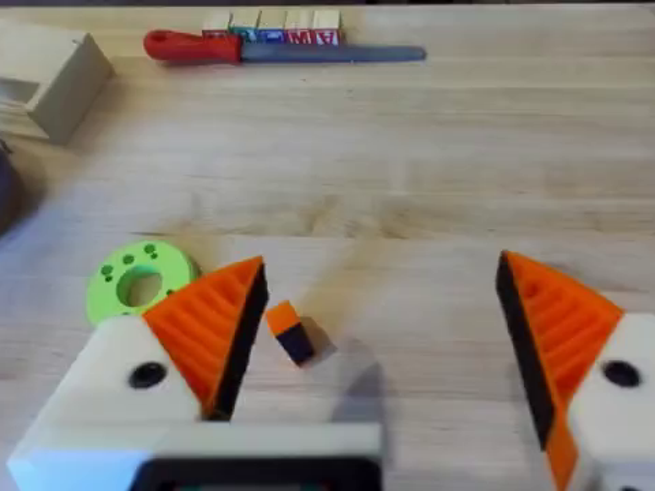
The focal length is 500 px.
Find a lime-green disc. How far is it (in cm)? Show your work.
Position in the image: (135, 278)
Edge pixels: (86, 307), (179, 249)
Apparent size = √((179 − 86)² + (307 − 249)²) = 110 px
Actual size ≈ 8.7 cm
Depth = focal length × actual size / apparent size = 500 × 8.7 / 110 = 39.5 cm
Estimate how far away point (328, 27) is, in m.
0.54
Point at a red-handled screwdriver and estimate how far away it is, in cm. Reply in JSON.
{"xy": [283, 49], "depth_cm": 55.1}
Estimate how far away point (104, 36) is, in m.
0.59
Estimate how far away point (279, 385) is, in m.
0.39
